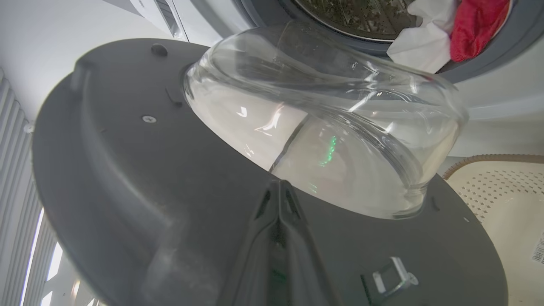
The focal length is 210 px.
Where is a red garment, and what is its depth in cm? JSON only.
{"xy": [482, 14], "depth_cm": 19.9}
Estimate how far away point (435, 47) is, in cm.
25.7
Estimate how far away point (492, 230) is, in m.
0.376
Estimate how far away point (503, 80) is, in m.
0.222
